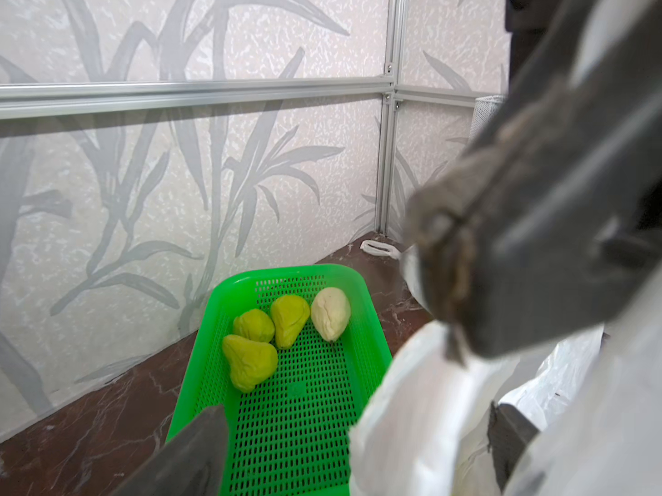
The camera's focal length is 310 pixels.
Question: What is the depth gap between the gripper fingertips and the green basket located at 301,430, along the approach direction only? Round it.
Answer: The green basket located at 301,430 lies ahead of the gripper tips, along the gripper axis, by 21 centimetres.

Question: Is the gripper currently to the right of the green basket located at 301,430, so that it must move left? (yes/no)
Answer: yes

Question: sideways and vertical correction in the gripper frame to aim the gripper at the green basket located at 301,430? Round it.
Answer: The in-plane displacement from the gripper axis to the green basket located at 301,430 amounts to 8 centimetres to the left and 32 centimetres down.

